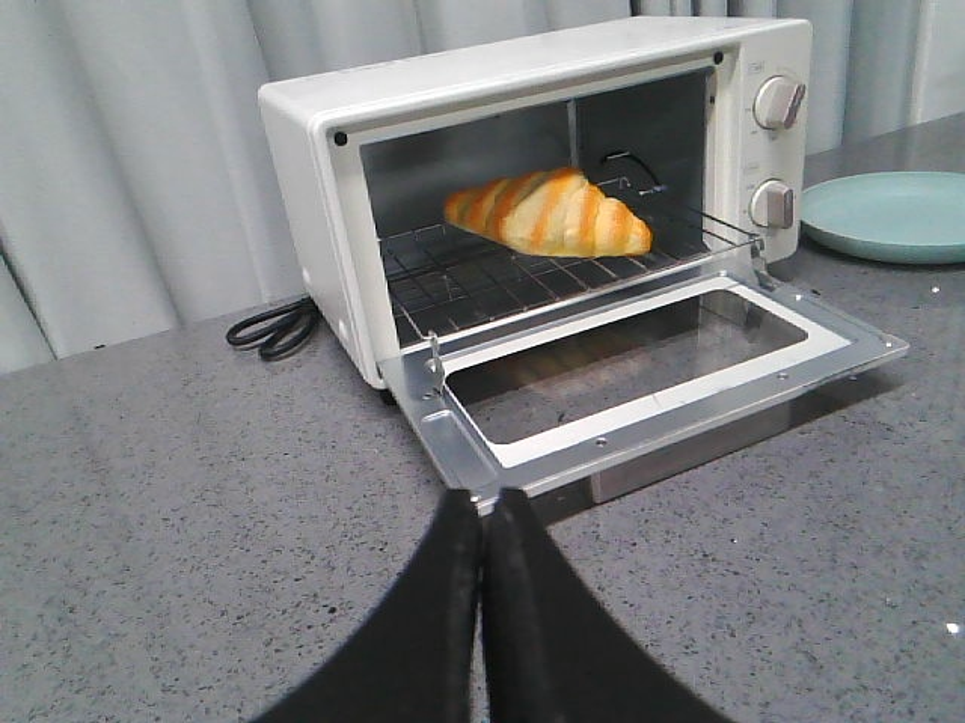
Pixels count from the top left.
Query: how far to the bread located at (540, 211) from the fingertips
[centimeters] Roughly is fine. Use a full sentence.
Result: From the fingertips, the distance to the bread located at (540, 211) comes to 40 centimetres.
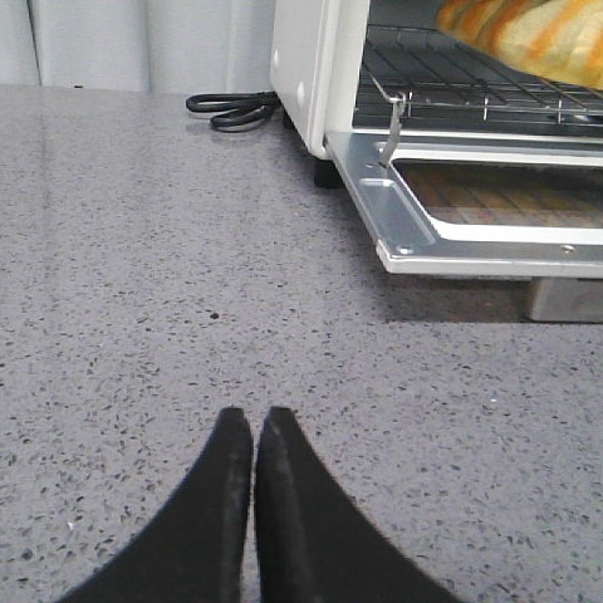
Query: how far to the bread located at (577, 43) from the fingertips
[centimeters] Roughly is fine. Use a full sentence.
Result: From the fingertips, the distance to the bread located at (577, 43) comes to 36 centimetres.
